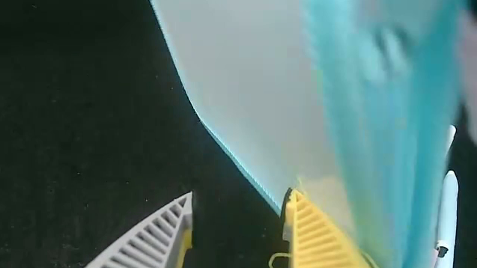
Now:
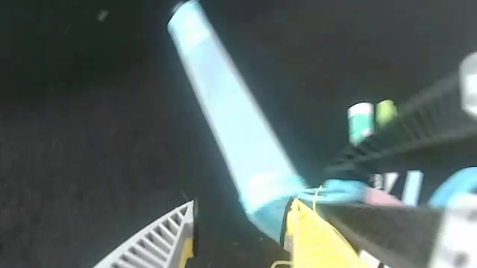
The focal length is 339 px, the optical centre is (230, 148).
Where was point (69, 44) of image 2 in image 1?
[16, 11]
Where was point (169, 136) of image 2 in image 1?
[124, 129]
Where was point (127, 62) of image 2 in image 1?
[86, 40]
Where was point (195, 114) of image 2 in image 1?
[163, 108]
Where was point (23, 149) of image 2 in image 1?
out of view
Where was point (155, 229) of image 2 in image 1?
on the gripper
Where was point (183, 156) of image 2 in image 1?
[138, 156]
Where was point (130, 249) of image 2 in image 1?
on the gripper
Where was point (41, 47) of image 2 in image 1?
out of view
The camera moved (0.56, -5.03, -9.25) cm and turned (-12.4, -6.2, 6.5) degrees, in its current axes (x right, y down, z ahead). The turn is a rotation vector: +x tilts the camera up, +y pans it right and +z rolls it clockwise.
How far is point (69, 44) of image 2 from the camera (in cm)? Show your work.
Match in image 1: (16, 11)
Lens distortion: small
Corrected for the turn = (16, 11) rotated by (12.4, 6.2, -6.5) degrees = (26, -45)
Parallax in y = -45 − 44 = -89 px
Pixels from centre = -45 − 148 = -193 px
Depth = (focal length × move down − pixels from centre × move ahead) ÷ parallax = (339 × (-5.03) − (-193) × (-9.25)) ÷ (-89) = (-1705.17 − 1785.25) ÷ (-89) = -3490.42 ÷ (-89) = 39.2 cm
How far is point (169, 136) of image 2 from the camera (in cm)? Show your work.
Match in image 1: (124, 129)
Lens distortion: small
Corrected for the turn = (124, 129) rotated by (12.4, 6.2, -6.5) degrees = (155, 65)
Parallax in y = 65 − 136 = -71 px
Pixels from centre = 65 − 148 = -83 px
Depth = (focal length × move down − pixels from centre × move ahead) ÷ parallax = (339 × (-5.03) − (-83) × (-9.25)) ÷ (-71) = (-1705.17 − 767.75) ÷ (-71) = -2472.92 ÷ (-71) = 34.8 cm
